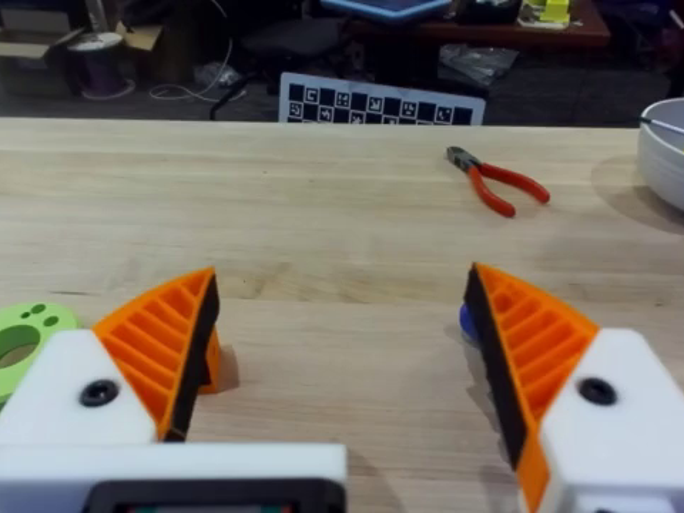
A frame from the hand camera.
[request] Looking at this photo, what's the depth of point <167, 147>? Answer in a sentence.
[reply] Seen from the camera, point <167, 147> lies at a depth of 0.60 metres.
[request] Looking at this photo, what's the depth of point <69, 87>? Answer in a sentence.
[reply] Seen from the camera, point <69, 87> lies at a depth of 3.09 metres.
[request] Looking at this photo, what's the depth of point <413, 304>? Answer in a sentence.
[reply] Seen from the camera, point <413, 304> lies at a depth of 0.40 metres.
